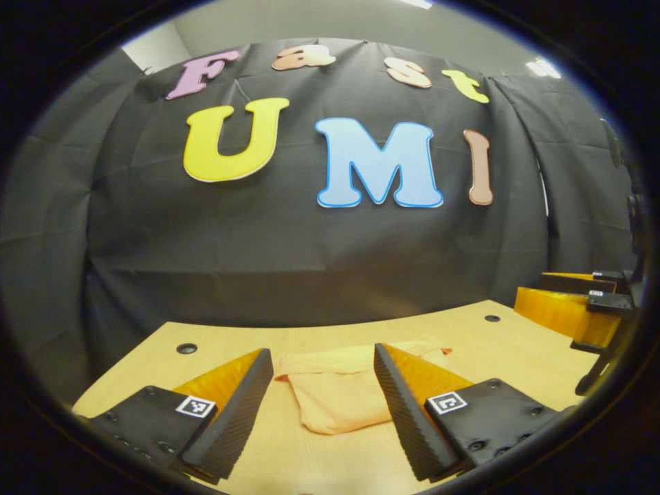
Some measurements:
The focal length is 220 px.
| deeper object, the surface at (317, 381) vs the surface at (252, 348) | The surface at (252, 348) |
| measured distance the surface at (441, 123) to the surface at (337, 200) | 0.51 meters |
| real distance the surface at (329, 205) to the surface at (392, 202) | 0.18 meters |
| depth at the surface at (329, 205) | 0.61 meters |
